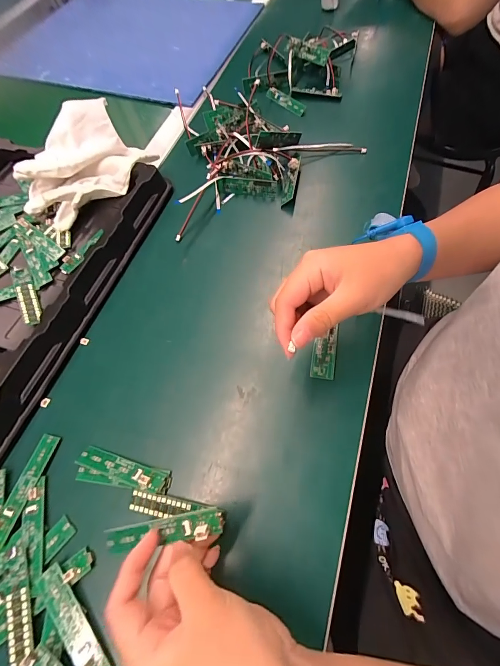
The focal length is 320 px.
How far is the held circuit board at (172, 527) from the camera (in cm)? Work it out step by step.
Opposite edges: (106, 545), (225, 519)
Physical size: about 8.4 cm
Size in the image = sqrt((225 - 106)^2 + (545 - 519)^2) = 122 px
Depth = focal length * physical size / size in the image = 320 * 8.4 / 122 = 22.0 cm
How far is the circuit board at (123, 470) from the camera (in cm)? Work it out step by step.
Opposite edges: (75, 461), (171, 478)
Physical size: about 8.6 cm
Size in the image = sqrt((171 - 75)^2 + (478 - 461)^2) = 97 px
Depth = focal length * physical size / size in the image = 320 * 8.6 / 97 = 28.4 cm
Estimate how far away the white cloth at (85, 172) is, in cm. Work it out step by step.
Opposite edges: (111, 120), (26, 213)
Physical size: about 16.3 cm
Size in the image = sqrt((111 - 26)^2 + (213 - 120)^2) = 126 px
Depth = focal length * physical size / size in the image = 320 * 16.3 / 126 = 41.4 cm
